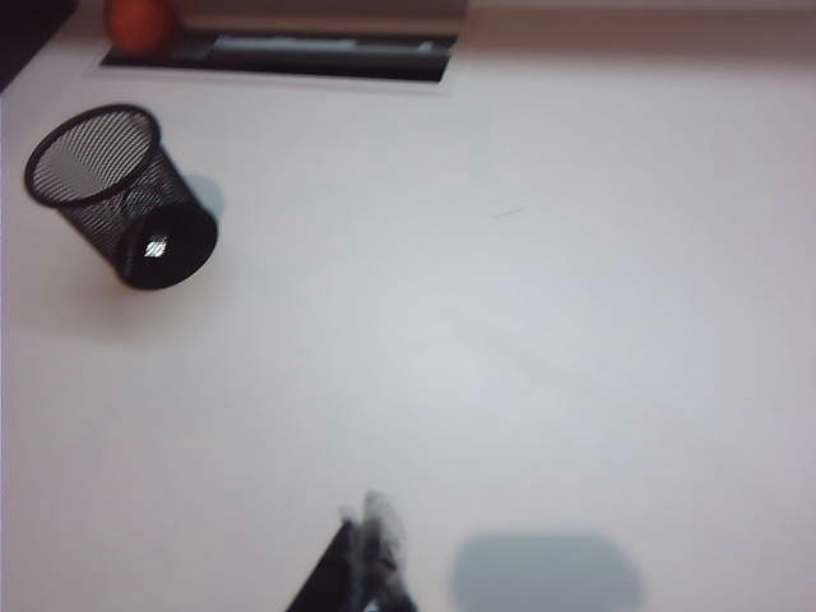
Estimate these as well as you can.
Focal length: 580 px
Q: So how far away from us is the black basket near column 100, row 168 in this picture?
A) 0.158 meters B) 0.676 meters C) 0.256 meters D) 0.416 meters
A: D) 0.416 meters
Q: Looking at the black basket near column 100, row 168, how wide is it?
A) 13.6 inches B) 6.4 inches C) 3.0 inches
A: C) 3.0 inches
